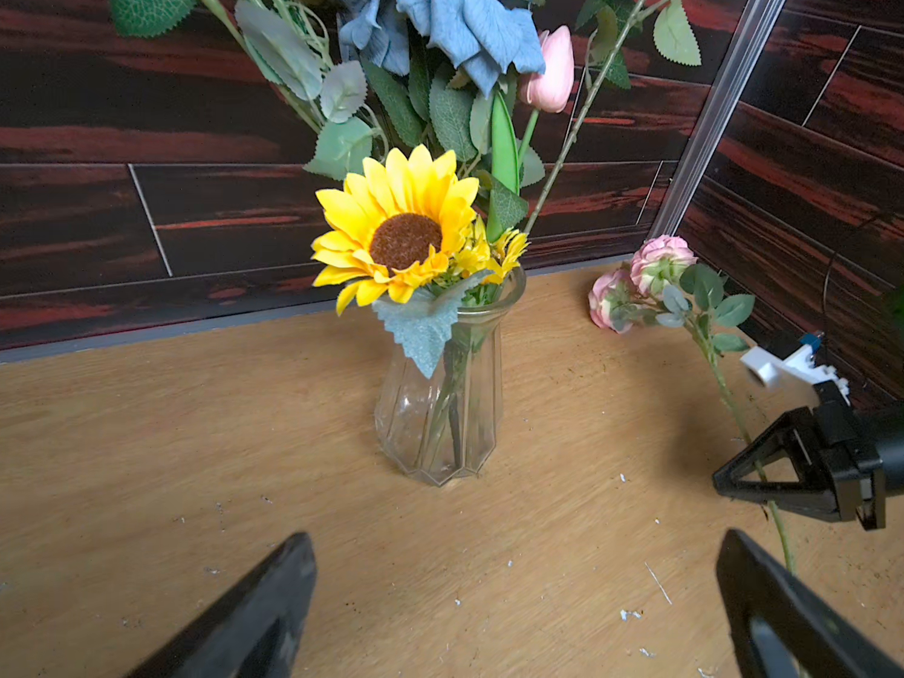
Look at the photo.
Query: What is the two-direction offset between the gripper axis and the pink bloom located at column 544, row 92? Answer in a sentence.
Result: Move the gripper 0.9 inches to the right and 3.6 inches up.
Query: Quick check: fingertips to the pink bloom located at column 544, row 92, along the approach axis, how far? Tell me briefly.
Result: Roughly 8.7 inches.
